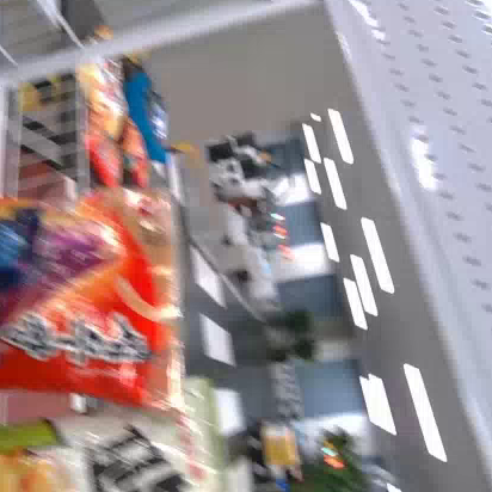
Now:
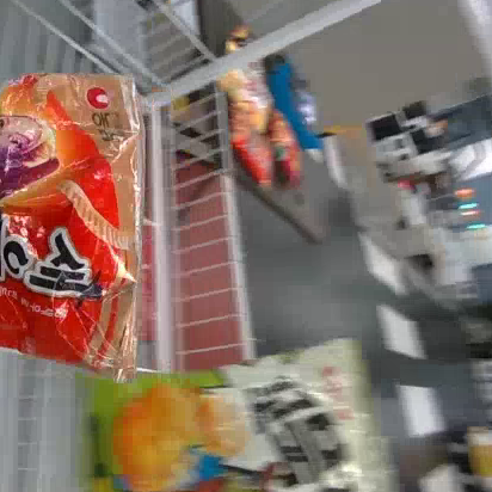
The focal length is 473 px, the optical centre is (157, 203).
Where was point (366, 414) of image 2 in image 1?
[217, 471]
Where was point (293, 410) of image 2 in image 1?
[138, 471]
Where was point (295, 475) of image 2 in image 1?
out of view
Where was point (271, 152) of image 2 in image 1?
[121, 160]
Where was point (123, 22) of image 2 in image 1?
out of view
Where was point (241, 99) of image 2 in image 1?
[97, 101]
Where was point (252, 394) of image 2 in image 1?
[90, 453]
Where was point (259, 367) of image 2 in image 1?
[102, 416]
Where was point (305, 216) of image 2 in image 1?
hidden
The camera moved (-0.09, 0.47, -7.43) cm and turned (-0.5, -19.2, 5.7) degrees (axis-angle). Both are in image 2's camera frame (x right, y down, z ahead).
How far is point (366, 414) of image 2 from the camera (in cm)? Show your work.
In image 1: (217, 471)
Lens distortion: small
Without the rotation = (217, 471) rotated by (0.5, 19.2, -5.7) degrees = (422, 480)
Shift in y = 480 - 414 = 66 px
Pixels from centre = 480 - 203 = 277 px
Depth = (focal length · move down - pixels from centre · move ahead) / shift = (473 · 0.47 - 277 · (-7.43)) / 66 = (222.31 - (-2058.11)) / 66 = 2280.42 / 66 = 34.6 cm
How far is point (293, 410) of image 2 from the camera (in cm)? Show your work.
In image 1: (138, 471)
Lens distortion: small
Without the rotation = (138, 471) rotated by (0.5, 19.2, -5.7) degrees = (329, 472)
Shift in y = 472 - 410 = 62 px
Pixels from centre = 472 - 203 = 269 px
Depth = (focal length · move down - pixels from centre · move ahead) / shift = (473 · 0.47 - 269 · (-7.43)) / 62 = (222.31 - (-1998.67)) / 62 = 2220.98 / 62 = 35.8 cm
